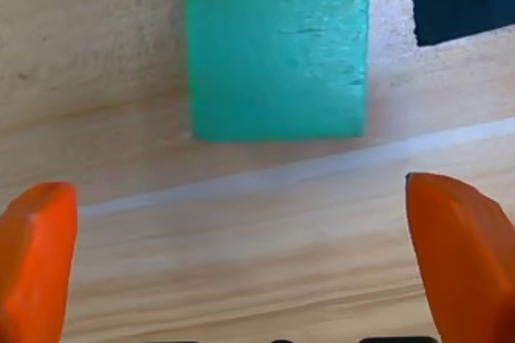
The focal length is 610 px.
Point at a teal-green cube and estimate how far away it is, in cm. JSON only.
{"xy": [279, 23], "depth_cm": 13.1}
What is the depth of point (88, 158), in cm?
18.9
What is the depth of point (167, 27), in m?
0.17
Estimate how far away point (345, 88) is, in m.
0.14
